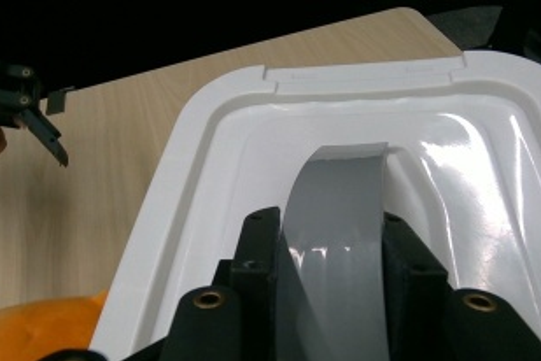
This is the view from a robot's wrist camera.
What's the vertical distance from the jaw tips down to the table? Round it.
20 cm.
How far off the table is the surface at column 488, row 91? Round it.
19 cm.
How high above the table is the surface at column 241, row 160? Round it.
17 cm.
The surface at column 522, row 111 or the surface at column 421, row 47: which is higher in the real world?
The surface at column 522, row 111.
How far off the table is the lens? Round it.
30 cm.
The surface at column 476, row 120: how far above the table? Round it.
18 cm.
